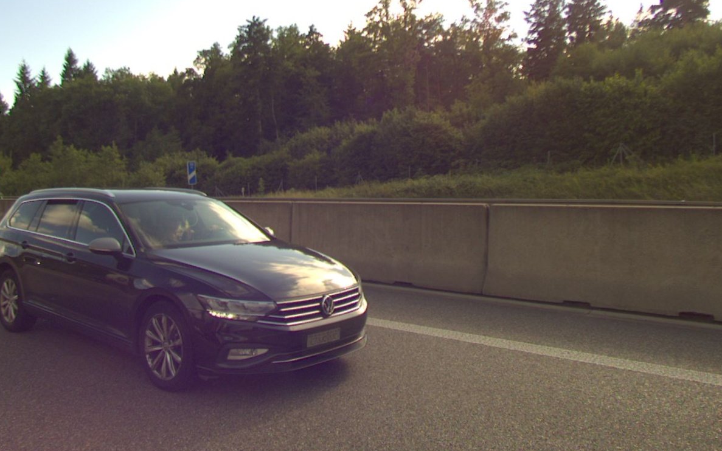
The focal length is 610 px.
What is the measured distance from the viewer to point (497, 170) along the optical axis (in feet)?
119

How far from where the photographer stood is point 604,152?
3553 cm

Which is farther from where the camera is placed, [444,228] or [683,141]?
[683,141]

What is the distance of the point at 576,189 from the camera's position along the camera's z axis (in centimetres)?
2851

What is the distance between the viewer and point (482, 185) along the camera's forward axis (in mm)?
31315

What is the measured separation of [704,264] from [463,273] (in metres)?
2.70

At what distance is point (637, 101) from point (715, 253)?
2999 centimetres

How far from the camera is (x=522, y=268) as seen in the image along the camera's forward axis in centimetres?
803

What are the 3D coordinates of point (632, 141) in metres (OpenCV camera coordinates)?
(14.84, -4.61, 35.30)

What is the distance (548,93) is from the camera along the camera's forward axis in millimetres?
36526

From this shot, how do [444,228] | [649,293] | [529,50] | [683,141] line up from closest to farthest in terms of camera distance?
[649,293] → [444,228] → [683,141] → [529,50]

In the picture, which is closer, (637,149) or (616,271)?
(616,271)

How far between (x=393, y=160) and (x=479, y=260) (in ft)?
114

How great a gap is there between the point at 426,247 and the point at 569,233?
6.37 ft

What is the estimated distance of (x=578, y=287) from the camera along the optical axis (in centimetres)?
764

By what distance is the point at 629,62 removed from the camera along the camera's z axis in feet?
168

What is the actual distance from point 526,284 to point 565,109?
99.0 ft

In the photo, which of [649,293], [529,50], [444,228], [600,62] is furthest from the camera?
[529,50]

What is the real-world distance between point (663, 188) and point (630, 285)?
21694 millimetres

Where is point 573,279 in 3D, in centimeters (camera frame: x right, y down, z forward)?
(250, 60, 766)

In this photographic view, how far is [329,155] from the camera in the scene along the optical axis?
50.6m

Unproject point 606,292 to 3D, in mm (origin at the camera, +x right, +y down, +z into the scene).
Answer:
(2811, 734, 7502)

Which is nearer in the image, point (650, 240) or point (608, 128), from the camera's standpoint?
point (650, 240)
